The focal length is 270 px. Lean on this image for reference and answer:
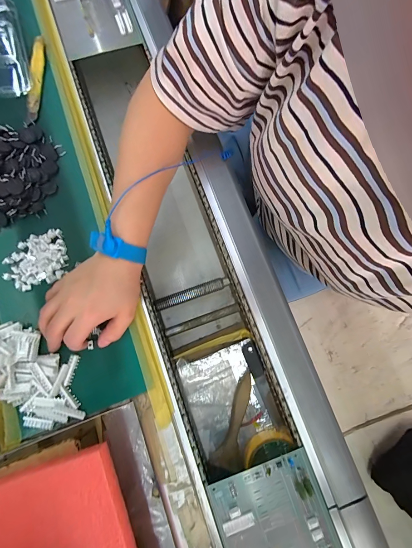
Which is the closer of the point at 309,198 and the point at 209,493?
the point at 309,198

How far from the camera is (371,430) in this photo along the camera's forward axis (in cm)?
53.2

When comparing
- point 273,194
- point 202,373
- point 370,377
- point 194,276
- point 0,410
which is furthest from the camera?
point 370,377

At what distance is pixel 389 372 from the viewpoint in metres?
0.544

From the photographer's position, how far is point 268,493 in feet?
1.004

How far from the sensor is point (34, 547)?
25.9cm

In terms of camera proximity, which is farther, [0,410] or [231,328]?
[231,328]

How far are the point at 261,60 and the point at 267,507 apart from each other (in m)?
0.462

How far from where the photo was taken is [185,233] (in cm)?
48.3

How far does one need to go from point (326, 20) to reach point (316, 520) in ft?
1.534

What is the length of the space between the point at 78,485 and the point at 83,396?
0.085 m

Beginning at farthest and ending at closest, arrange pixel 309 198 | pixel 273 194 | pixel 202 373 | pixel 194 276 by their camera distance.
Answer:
pixel 194 276 → pixel 202 373 → pixel 273 194 → pixel 309 198

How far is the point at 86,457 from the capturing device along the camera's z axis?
0.271m

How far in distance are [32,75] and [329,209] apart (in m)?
0.446

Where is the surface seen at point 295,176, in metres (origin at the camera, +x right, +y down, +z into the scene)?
(0.085, -0.092, 0.252)

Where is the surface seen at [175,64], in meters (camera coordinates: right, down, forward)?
(-0.031, -0.214, 0.271)

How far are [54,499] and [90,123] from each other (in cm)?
47.1

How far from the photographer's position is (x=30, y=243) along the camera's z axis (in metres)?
0.345

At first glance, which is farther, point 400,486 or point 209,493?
point 400,486

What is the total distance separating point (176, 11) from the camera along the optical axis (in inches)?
20.28

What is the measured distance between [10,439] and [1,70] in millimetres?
512

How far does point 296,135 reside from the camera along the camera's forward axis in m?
0.232

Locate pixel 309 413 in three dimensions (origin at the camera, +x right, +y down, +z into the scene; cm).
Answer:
(12.9, 17.5, 33.3)
